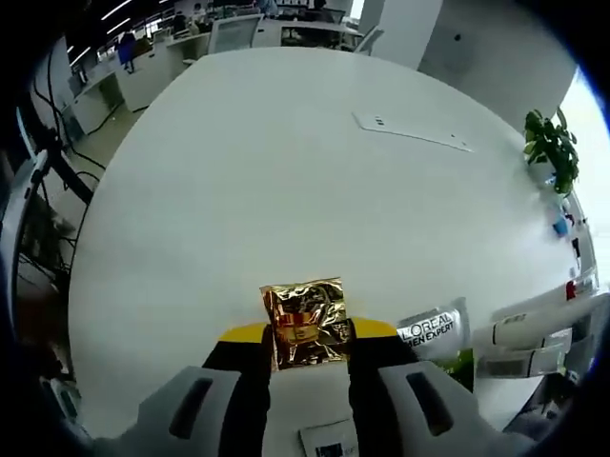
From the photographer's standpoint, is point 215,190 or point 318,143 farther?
point 318,143

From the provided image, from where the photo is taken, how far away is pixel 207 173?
212 mm

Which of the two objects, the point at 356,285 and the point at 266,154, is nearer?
the point at 356,285

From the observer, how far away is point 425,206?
0.722 ft

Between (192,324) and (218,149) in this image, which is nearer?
(192,324)

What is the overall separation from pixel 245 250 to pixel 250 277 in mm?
25

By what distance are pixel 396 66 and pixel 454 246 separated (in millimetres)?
801

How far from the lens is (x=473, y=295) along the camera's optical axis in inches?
6.73

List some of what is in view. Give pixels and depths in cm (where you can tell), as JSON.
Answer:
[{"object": "white table", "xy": [287, 171], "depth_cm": 22.1}, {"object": "crinkled gold foil sachet", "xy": [305, 321]}, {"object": "potted plant", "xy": [551, 151]}, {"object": "flat white panel", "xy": [413, 133], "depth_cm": 29.4}]

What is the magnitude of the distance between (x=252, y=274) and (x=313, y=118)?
24.2 cm

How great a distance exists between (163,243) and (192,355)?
0.115 metres

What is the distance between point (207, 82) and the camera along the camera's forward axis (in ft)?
1.128

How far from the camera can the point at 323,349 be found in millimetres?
94

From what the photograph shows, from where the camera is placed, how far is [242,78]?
1.143 ft

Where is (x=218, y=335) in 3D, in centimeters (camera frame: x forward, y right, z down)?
(14.0, -7.5, 9.0)

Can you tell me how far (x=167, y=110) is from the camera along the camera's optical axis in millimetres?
283

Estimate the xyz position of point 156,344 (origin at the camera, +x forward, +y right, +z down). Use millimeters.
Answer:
(124, -142, 108)

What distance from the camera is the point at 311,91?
32.5 cm
